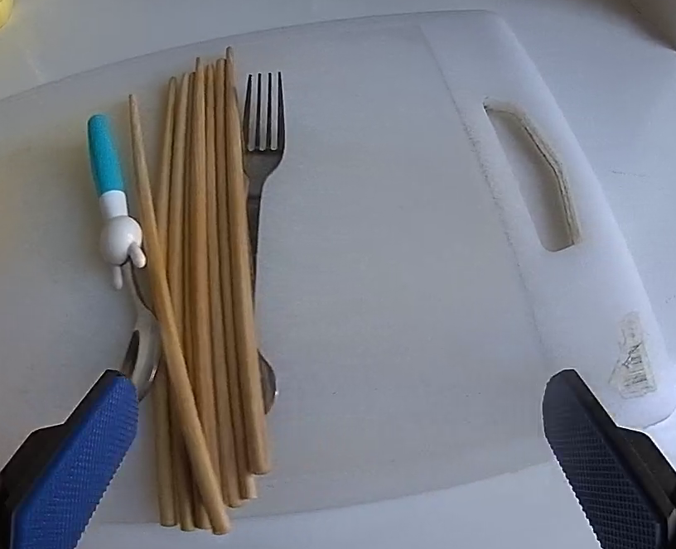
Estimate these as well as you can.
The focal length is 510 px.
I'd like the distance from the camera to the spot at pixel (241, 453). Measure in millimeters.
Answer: Somewhere near 171 mm.
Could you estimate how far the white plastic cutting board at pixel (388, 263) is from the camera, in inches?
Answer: The camera is 9 in from the white plastic cutting board at pixel (388, 263).
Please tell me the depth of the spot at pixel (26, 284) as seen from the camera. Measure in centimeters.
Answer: The depth is 22 cm.
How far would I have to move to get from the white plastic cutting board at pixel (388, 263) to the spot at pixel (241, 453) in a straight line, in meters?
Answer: Estimated: 0.10 m.
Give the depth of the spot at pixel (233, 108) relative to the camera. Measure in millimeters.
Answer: Maybe 250 mm.
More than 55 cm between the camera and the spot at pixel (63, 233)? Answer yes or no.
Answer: no
